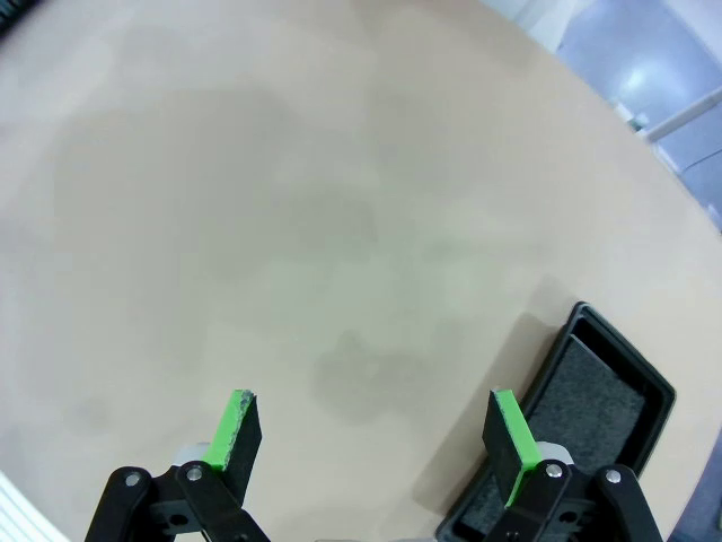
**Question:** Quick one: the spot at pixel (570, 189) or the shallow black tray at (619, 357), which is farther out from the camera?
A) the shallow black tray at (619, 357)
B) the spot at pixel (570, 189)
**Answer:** B

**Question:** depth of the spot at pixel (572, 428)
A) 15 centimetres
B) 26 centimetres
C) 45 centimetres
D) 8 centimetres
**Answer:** B

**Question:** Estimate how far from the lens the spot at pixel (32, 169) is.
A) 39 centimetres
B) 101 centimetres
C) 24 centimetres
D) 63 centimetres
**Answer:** C

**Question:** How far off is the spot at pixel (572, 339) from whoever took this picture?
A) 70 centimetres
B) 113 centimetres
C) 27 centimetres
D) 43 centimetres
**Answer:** C

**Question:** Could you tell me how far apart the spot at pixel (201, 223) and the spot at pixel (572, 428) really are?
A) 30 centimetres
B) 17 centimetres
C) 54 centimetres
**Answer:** A

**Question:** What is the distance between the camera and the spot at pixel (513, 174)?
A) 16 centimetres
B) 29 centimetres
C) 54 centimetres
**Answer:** B

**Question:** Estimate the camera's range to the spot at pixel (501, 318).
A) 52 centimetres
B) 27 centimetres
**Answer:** B

